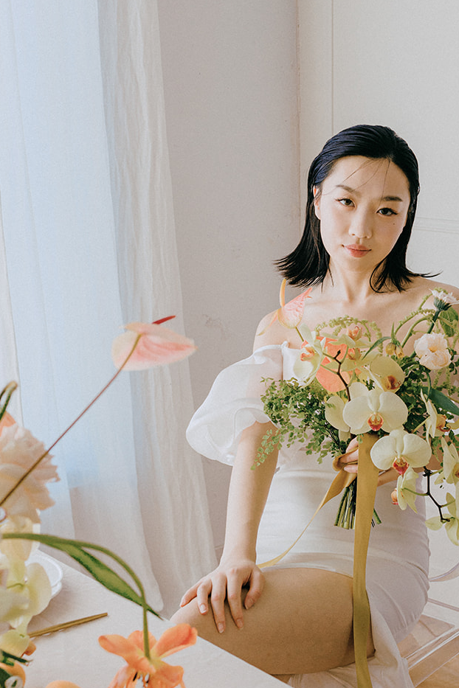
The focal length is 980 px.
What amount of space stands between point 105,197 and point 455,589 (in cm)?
157

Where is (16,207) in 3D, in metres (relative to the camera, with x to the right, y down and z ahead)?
(-0.58, -0.37, 2.71)

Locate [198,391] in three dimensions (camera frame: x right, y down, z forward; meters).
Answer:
(-0.10, 0.16, 3.23)

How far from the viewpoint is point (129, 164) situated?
2894 millimetres

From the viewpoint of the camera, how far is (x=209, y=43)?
313 cm

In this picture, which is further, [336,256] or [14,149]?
[14,149]

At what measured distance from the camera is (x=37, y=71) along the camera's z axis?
2.73 m

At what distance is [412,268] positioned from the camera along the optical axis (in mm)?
2967

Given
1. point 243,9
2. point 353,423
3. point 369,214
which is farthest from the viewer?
point 243,9

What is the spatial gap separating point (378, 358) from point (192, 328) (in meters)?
2.00

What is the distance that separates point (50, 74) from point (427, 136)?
3.53ft

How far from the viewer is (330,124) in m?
3.22

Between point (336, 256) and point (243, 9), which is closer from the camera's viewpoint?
point (336, 256)

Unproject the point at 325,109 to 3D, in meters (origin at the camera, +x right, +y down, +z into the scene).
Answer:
(0.31, -0.76, 3.23)

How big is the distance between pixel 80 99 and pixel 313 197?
1.05 meters

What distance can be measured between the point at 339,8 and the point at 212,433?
67.5 inches

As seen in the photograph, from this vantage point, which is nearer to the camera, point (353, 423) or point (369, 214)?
point (353, 423)

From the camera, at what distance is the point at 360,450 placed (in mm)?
1360

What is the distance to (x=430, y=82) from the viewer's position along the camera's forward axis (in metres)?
2.82

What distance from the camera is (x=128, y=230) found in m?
2.92

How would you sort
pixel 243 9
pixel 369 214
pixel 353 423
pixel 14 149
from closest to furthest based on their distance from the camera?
pixel 353 423 < pixel 369 214 < pixel 14 149 < pixel 243 9

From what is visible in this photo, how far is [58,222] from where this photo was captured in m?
2.80

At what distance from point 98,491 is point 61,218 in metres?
0.81
